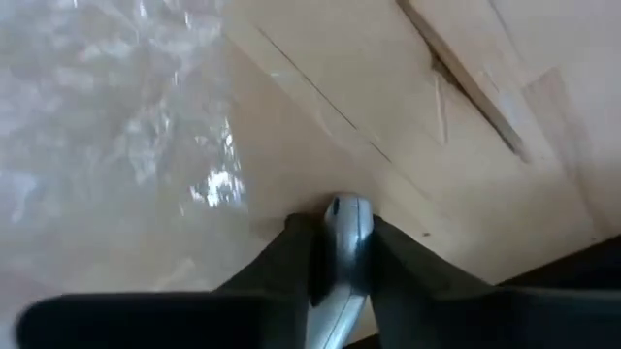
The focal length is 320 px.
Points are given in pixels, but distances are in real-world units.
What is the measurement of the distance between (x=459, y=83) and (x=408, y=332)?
5.9 centimetres

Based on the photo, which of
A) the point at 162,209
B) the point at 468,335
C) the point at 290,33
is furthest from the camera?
the point at 162,209

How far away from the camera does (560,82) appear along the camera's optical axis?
7.6cm

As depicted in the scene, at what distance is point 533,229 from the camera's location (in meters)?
0.105

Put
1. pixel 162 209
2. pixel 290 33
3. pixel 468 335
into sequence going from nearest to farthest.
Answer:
pixel 468 335 → pixel 290 33 → pixel 162 209

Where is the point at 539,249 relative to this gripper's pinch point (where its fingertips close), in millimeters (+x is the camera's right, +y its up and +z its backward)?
(72, -8, -1)

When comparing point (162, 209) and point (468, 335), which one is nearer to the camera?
point (468, 335)

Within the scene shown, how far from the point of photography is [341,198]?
0.303 feet

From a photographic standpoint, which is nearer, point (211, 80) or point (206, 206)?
point (211, 80)

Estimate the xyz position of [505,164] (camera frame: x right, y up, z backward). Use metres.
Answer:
(0.056, 0.003, -0.090)

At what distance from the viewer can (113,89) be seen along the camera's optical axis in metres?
0.071

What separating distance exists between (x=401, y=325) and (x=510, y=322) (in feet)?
0.123

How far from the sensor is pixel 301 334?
7.0cm

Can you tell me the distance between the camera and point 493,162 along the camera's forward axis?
0.089m

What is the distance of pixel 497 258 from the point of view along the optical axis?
11.2 centimetres

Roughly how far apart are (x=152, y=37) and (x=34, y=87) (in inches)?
1.18

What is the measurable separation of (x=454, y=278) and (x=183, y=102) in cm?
7.1

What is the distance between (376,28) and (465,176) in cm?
5.1

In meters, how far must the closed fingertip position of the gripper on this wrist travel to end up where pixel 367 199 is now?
0.020

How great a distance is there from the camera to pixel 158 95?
2.87 inches

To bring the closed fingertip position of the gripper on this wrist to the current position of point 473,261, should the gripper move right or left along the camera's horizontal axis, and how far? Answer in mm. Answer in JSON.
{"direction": "right", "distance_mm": 48}

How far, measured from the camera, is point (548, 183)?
0.094 metres

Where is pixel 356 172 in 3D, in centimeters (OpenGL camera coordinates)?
(1.3, 0.1, -9.0)

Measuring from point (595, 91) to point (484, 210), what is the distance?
0.137ft

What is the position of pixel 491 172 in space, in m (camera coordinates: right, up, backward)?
(0.053, 0.001, -0.091)

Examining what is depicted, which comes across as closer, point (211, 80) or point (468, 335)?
point (468, 335)
